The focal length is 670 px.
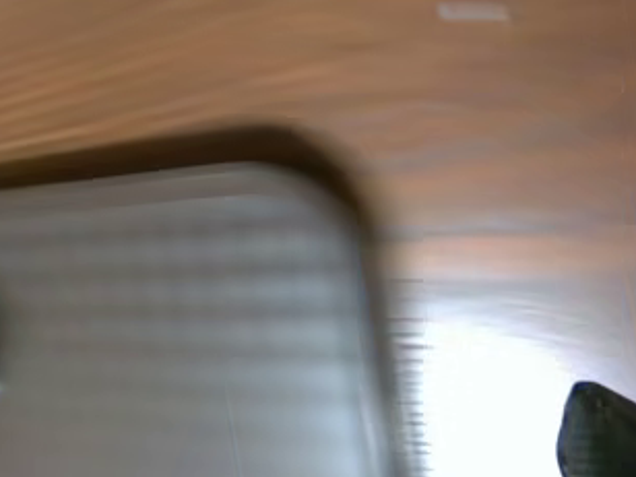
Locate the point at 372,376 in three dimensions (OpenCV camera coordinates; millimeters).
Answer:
(19, 50, 255)

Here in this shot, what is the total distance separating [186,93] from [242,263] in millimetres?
70

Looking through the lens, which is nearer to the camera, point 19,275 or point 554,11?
point 554,11

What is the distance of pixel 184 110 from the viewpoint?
25.9 cm

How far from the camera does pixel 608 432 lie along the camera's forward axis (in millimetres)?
93

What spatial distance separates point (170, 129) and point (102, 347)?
0.109m

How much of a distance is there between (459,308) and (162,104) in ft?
0.447

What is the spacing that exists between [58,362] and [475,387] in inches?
7.51

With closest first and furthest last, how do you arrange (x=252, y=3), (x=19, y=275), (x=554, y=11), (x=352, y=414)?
(x=554, y=11) < (x=252, y=3) < (x=352, y=414) < (x=19, y=275)

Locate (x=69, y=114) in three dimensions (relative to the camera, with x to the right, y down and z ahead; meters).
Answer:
(-0.109, -0.054, 0.279)

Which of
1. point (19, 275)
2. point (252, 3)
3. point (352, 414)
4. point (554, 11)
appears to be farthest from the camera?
point (19, 275)

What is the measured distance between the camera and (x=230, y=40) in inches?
9.62

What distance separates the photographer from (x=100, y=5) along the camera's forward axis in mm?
260

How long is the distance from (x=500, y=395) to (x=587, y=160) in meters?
0.085

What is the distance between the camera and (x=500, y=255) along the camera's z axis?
9.14 inches

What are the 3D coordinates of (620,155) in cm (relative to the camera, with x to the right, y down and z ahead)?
(8.8, -2.5, 21.2)

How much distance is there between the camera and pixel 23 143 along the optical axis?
0.292 meters

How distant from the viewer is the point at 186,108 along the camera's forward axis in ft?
0.846

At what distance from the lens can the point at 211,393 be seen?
285 millimetres

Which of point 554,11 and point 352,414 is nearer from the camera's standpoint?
point 554,11

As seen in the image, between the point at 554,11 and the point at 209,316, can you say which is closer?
the point at 554,11

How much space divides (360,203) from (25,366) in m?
0.195

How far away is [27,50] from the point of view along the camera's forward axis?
0.912 feet
